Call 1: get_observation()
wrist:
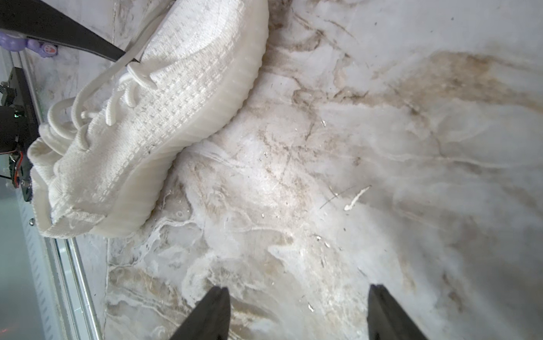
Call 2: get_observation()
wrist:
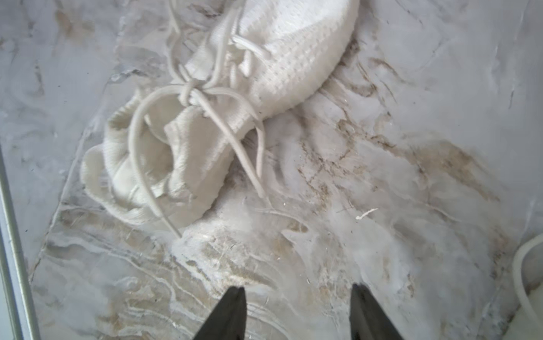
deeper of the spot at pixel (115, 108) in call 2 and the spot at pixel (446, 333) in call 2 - The spot at pixel (115, 108) in call 2.
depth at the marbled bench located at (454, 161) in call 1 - 11.0 centimeters.
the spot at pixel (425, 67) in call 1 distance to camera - 11.5 centimeters.
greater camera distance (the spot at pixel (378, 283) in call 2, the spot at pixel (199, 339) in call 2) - The spot at pixel (378, 283) in call 2.
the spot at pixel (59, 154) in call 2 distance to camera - 26.3 centimeters.
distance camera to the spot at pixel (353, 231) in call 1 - 13.9 centimeters.
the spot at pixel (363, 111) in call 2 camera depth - 19.6 centimeters.
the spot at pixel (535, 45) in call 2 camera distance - 16.5 centimeters.
